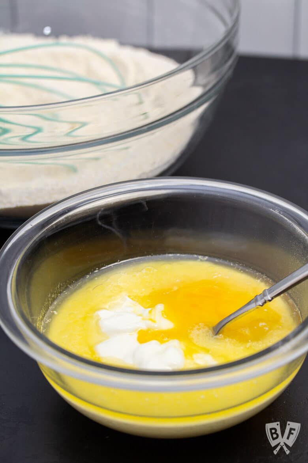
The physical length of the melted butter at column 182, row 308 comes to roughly 13.3 centimeters.
